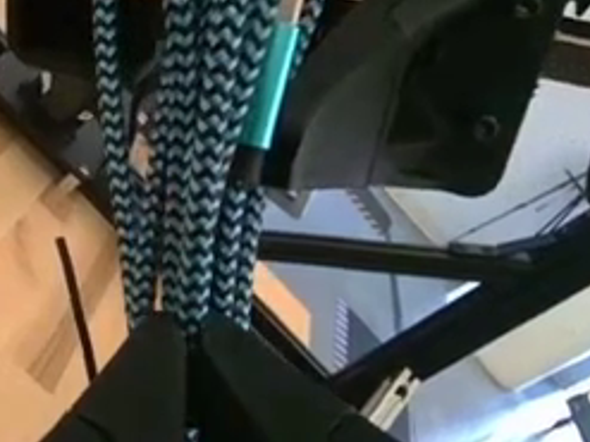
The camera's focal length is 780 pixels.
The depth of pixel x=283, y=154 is 124 millimetres.
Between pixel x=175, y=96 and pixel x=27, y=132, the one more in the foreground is pixel x=175, y=96.
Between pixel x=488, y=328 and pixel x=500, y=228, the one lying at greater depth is pixel x=500, y=228.
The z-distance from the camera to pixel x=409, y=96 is 170 millimetres.
